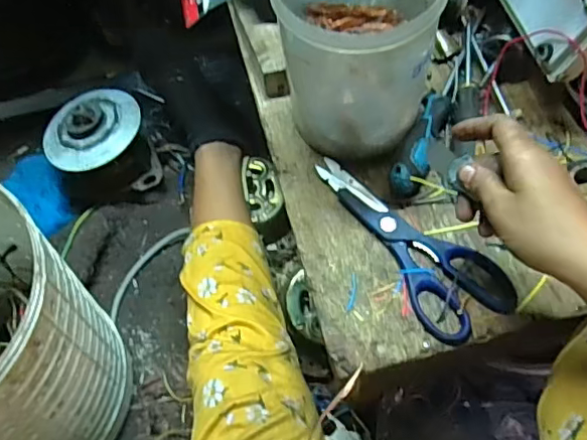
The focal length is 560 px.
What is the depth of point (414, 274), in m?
0.504
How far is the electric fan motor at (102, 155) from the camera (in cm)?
88.5
